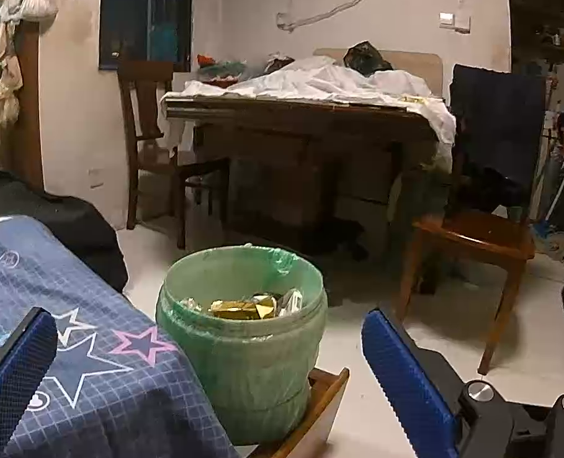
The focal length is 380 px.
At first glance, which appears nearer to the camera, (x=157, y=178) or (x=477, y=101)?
(x=477, y=101)

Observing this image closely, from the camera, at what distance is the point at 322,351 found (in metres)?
1.15

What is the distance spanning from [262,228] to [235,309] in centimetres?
104.5

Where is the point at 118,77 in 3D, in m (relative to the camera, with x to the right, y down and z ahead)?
(-0.821, -0.777, 1.713)

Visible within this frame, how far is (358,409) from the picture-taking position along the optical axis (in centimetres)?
91.6

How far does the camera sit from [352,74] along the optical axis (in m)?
1.51

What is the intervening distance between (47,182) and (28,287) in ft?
4.49

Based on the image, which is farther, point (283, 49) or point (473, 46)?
point (283, 49)

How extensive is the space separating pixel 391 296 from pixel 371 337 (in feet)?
4.77

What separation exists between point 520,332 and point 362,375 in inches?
28.28

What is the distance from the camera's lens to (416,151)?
6.031ft

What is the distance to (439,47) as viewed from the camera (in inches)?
65.45

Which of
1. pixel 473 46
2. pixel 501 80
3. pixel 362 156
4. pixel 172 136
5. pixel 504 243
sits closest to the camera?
pixel 504 243

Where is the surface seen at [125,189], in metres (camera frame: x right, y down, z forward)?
(-0.842, -0.209, 1.934)

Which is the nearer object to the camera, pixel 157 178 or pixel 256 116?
pixel 256 116

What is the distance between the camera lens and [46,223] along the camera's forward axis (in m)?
1.19

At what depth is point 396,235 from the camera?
170.2cm

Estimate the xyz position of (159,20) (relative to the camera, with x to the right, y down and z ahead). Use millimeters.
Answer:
(-694, -1256, 1956)

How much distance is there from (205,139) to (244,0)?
1.41 m

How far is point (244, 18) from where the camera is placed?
2159 mm

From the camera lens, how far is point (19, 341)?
0.263 feet

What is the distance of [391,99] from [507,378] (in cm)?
95.1

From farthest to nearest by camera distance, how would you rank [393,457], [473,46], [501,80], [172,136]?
[473,46], [172,136], [501,80], [393,457]
